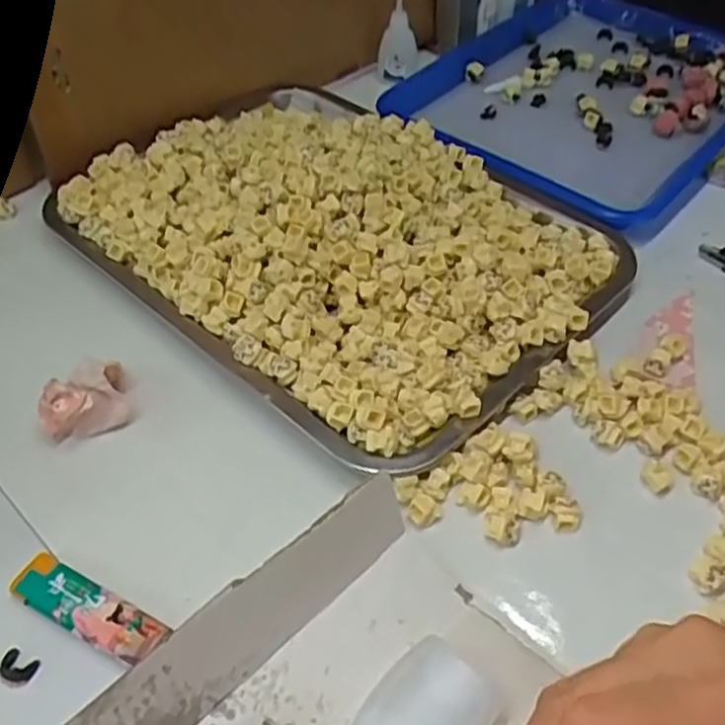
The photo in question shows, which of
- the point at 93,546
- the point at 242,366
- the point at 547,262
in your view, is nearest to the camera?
the point at 93,546

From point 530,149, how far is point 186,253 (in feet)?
1.128

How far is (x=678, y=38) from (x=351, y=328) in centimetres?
49.7

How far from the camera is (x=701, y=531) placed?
14.78 inches

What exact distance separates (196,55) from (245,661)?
0.656 meters

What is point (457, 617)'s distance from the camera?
0.340 m

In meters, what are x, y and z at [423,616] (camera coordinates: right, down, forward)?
(0.028, 0.116, 0.340)

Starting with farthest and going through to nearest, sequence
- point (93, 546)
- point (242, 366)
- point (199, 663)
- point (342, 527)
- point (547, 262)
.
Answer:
point (547, 262)
point (242, 366)
point (93, 546)
point (342, 527)
point (199, 663)

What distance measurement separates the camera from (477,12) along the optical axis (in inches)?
29.61

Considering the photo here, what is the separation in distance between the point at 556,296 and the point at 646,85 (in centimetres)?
32.6

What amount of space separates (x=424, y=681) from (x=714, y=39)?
656 millimetres

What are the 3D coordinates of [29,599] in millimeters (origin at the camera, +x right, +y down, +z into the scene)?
(-153, 108, 341)

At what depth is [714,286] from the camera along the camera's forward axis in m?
0.524

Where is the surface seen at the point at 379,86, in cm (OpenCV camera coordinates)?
(1.6, -26.3, 70.9)

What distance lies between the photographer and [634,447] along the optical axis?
16.04 inches

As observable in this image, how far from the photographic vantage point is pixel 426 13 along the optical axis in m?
0.734

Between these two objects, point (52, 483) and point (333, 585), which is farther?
point (52, 483)

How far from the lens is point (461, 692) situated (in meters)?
0.290

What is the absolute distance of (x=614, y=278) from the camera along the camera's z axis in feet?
1.567

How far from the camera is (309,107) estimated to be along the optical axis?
632mm

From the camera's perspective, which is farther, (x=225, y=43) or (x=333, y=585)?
(x=225, y=43)

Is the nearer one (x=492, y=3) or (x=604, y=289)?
(x=604, y=289)

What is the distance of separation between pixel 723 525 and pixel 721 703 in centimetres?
19.5
